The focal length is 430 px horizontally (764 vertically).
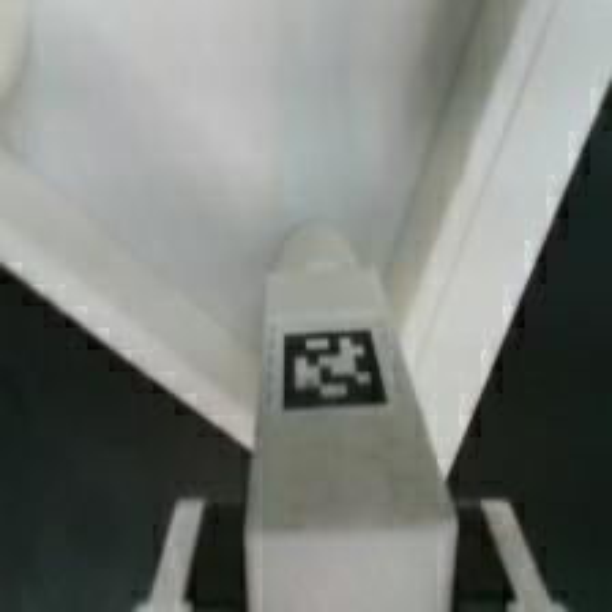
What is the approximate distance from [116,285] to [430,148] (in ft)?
0.335

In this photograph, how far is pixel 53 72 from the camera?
13.3 cm

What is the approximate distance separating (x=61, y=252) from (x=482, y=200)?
0.402 feet

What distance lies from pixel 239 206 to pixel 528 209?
3.46 inches

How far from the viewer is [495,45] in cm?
11.7

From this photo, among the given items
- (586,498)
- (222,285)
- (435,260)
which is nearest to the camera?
(435,260)

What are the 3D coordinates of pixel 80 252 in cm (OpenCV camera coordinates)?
(-7.1, -0.8, 13.4)

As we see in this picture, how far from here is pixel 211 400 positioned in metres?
0.128

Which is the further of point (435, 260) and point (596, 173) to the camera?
point (596, 173)

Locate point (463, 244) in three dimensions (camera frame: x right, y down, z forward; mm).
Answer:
(43, -9, 123)

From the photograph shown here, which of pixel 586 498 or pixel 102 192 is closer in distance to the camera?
pixel 102 192

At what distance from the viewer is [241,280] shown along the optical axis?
0.490 feet

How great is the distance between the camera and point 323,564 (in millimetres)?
61

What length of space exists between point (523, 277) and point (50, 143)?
0.146 metres

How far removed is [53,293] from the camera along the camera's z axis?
0.402 ft

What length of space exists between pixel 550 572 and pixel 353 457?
0.156m

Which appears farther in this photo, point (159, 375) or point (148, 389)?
point (148, 389)

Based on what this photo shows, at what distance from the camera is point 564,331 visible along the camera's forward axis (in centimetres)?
16.1

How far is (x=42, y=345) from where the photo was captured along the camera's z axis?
151 mm

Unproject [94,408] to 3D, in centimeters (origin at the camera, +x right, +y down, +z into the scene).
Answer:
(-7.8, 2.2, 15.7)

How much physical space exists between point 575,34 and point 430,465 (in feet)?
0.285

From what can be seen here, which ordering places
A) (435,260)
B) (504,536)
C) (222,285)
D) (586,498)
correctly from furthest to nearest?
1. (586,498)
2. (222,285)
3. (435,260)
4. (504,536)

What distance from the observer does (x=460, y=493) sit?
17.1 centimetres
